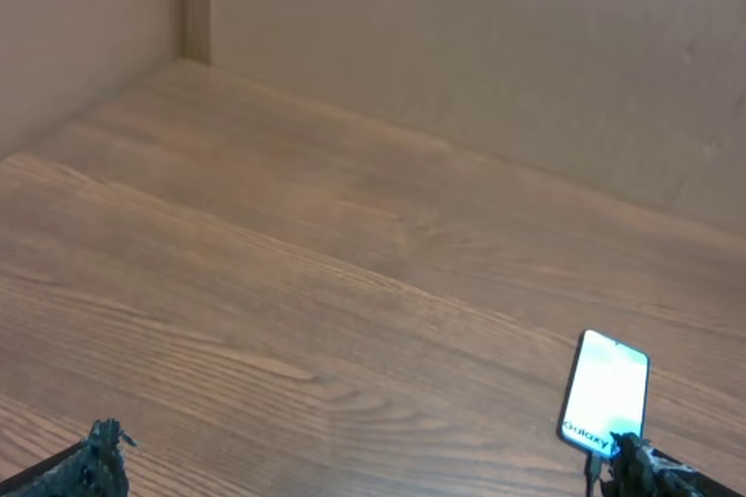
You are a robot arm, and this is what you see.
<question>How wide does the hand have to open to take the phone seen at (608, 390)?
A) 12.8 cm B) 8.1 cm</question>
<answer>B</answer>
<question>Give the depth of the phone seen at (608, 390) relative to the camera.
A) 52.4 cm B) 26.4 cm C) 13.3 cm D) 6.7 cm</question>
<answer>A</answer>
